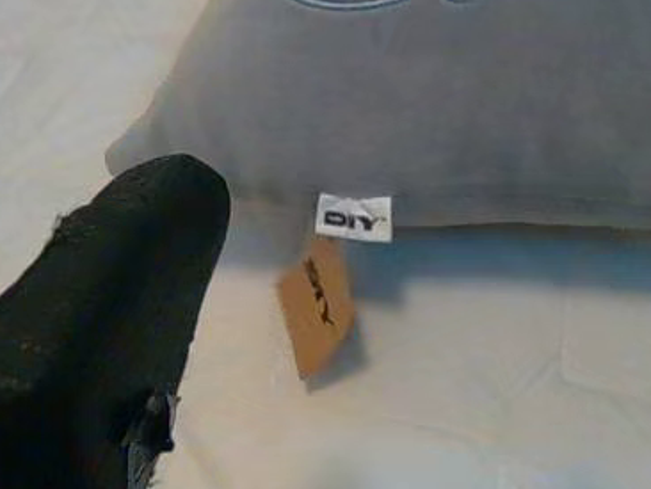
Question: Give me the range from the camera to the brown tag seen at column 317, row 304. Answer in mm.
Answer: 294 millimeters

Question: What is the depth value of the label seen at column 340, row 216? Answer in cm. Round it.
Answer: 25 centimeters

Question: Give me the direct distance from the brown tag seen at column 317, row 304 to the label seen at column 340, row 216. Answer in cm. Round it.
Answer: 6 centimeters

